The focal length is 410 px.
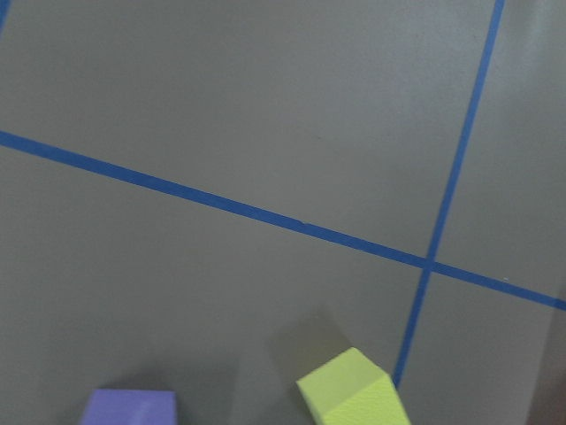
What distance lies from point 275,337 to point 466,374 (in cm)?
20.2

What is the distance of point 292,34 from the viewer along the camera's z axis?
0.35m

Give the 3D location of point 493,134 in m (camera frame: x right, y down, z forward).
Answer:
(0.208, -0.079, 0.407)

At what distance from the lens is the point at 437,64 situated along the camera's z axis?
1.276 ft

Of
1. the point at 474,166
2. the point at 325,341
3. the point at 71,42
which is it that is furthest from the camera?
the point at 474,166

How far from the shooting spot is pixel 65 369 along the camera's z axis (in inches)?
12.27

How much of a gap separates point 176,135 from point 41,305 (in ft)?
0.54

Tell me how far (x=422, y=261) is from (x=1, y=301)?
0.35 metres

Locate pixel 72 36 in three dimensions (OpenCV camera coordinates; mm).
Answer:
(-158, -133, 307)

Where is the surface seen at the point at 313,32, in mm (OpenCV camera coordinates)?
(26, -158, 357)

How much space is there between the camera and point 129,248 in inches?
12.65

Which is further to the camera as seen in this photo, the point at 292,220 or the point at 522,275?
the point at 522,275

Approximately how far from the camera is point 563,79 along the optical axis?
428 mm

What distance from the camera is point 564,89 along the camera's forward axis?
429 mm

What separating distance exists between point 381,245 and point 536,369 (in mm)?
226

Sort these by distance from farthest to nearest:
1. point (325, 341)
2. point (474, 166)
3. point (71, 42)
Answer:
1. point (474, 166)
2. point (325, 341)
3. point (71, 42)

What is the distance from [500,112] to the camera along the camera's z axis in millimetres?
409

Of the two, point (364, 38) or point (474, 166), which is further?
point (474, 166)

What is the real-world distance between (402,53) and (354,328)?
0.840ft

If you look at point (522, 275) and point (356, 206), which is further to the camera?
point (522, 275)

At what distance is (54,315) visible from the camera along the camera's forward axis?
30.9 centimetres

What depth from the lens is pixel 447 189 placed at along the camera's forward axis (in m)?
0.40

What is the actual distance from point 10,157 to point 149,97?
0.11 metres
